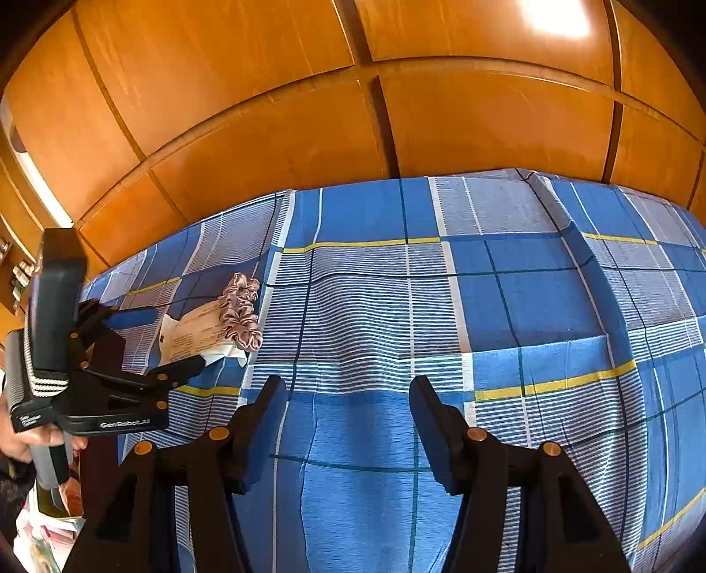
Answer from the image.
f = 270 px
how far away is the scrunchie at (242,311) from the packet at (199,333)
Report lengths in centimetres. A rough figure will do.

roughly 5 cm

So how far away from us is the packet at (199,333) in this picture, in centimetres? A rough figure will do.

Somewhere near 22 cm.

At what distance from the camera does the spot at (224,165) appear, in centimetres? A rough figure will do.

The spot at (224,165) sits about 33 cm away.

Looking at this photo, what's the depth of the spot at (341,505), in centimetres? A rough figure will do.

Maybe 13 cm.

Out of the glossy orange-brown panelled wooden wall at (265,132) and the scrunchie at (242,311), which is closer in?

the scrunchie

